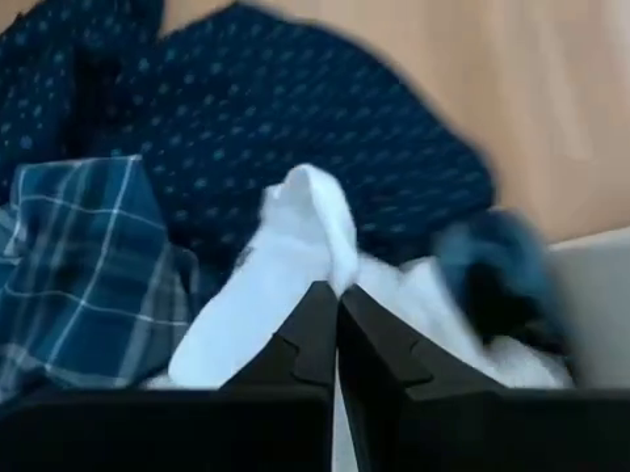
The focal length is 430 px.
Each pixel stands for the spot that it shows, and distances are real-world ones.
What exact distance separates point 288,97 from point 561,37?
0.671 ft

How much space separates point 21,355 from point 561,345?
239 millimetres

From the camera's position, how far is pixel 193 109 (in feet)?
0.753

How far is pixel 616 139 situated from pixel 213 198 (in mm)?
273

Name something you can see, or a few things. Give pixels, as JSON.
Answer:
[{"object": "white cloth", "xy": [294, 262]}]

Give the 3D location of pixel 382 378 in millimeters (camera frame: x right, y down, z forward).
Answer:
(11, 22, 68)

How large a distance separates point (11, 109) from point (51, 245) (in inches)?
3.31

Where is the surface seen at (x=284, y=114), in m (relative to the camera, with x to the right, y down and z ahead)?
(-0.017, -0.067, 0.234)

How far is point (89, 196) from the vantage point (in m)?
0.164

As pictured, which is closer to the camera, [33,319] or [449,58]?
[33,319]

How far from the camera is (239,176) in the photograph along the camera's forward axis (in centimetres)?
21.3

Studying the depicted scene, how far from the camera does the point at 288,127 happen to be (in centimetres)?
23.3

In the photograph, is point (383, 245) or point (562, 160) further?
point (562, 160)

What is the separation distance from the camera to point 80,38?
224 millimetres

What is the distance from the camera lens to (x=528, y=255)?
0.762 feet

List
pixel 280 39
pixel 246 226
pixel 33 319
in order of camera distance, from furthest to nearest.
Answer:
pixel 280 39 → pixel 246 226 → pixel 33 319

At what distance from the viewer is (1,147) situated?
0.183 metres

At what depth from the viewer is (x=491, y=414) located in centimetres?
3.9
